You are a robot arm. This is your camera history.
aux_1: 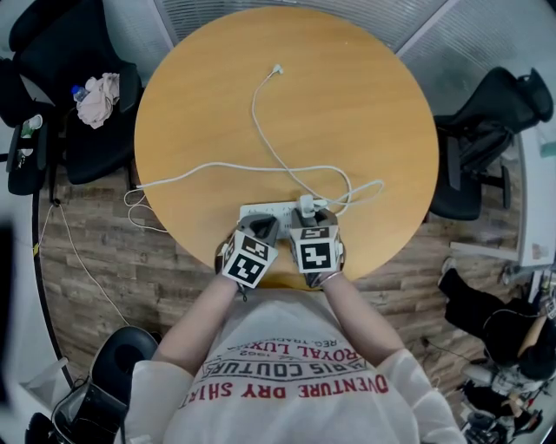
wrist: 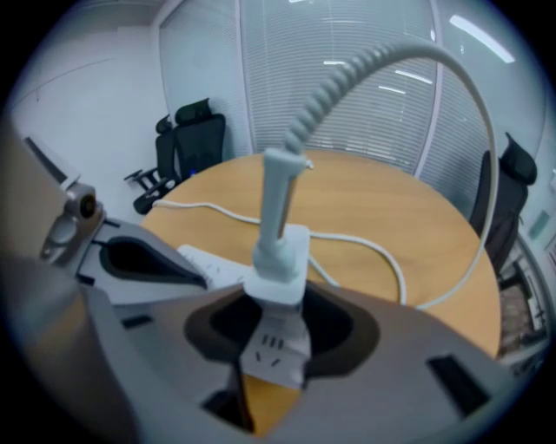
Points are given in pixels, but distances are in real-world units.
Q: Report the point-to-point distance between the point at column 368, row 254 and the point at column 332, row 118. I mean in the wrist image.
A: 29.2 in.
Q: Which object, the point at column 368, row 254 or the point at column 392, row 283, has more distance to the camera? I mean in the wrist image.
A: The point at column 368, row 254.
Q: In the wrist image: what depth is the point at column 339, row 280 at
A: 5.6 in.
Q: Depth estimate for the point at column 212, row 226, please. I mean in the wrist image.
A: 8.8 in.
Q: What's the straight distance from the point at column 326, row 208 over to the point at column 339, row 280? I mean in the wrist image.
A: 5.8 in.
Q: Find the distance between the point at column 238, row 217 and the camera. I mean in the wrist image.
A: 9.2 in.
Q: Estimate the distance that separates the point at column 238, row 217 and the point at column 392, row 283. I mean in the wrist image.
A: 10.2 in.
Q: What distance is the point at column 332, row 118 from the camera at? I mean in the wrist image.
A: 22.6 in.
